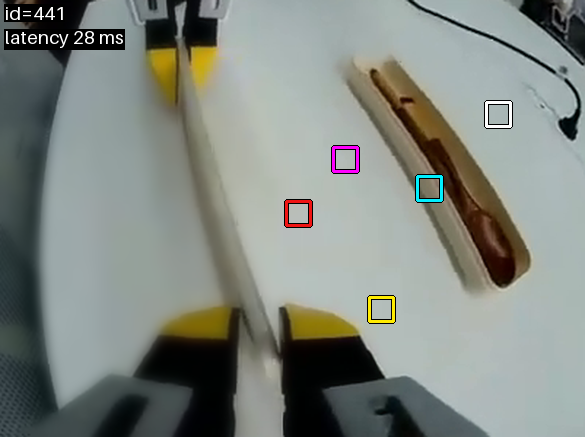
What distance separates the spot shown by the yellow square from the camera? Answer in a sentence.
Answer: The spot shown by the yellow square appears at a camera distance of 17.2 centimetres.
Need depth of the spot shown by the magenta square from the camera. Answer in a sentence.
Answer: In this image, the depth of the spot shown by the magenta square is roughly 22.3 centimetres.
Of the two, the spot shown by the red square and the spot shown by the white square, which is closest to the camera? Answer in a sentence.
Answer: In the depth comparison of the spot shown by the red square and the spot shown by the white square, the closer one is the spot shown by the red square.
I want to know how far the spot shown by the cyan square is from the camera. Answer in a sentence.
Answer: Along the camera's viewing axis, the spot shown by the cyan square is 20.6 centimetres out.
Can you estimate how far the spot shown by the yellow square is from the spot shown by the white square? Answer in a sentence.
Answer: The distance from the spot shown by the white square to the spot shown by the yellow square is 27.3 centimetres.
